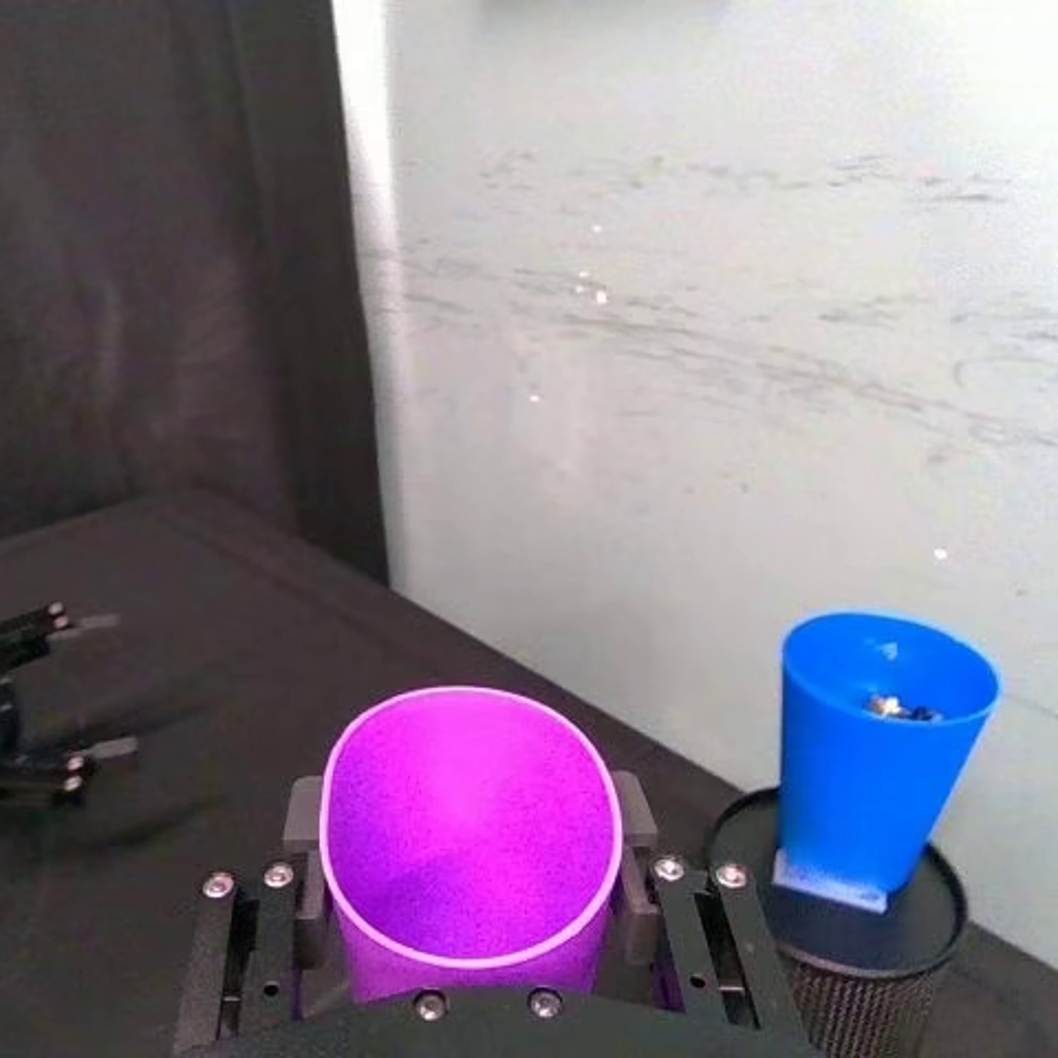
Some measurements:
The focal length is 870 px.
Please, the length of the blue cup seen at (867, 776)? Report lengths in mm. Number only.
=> 92
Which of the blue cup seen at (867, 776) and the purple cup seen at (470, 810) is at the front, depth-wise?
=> purple cup
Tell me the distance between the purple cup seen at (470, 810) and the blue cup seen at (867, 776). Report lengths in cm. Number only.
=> 16.3
